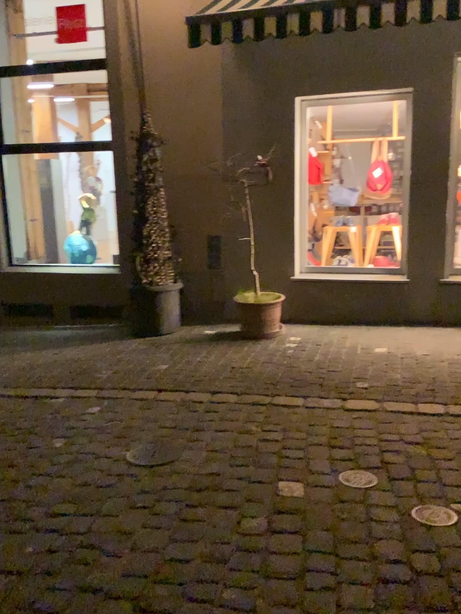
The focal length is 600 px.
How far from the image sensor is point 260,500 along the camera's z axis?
2.82m

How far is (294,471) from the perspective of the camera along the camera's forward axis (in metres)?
3.11

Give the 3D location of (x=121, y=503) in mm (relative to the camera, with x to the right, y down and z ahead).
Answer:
(-514, 920, 2826)

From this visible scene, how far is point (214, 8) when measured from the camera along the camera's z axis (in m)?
4.57

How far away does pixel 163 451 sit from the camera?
3.42 meters

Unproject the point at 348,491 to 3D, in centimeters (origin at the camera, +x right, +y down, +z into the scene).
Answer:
(56, 88, 289)

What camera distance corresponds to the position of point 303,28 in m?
4.37

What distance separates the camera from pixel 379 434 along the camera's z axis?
140 inches

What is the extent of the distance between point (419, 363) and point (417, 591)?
274 cm

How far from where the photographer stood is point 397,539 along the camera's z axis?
2464 mm

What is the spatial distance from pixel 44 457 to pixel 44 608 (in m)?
1.39

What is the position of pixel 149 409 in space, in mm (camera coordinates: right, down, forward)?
(-557, 703, 4133)

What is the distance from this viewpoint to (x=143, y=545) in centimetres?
246

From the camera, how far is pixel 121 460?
3317 millimetres

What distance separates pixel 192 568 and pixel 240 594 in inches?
9.5

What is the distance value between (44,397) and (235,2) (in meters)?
3.30
